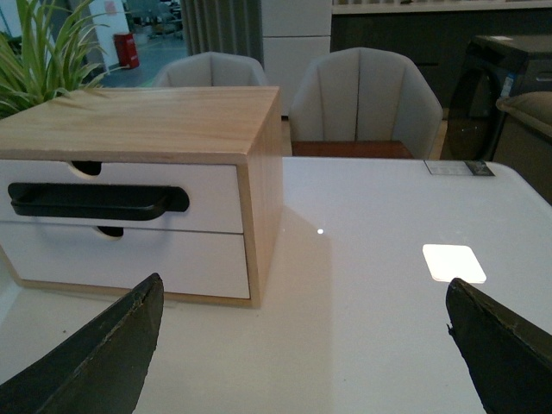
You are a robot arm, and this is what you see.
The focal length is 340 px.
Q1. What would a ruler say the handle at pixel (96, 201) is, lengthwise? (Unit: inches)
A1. 7.3 inches.

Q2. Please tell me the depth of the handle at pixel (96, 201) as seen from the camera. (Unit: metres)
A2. 0.343 metres.

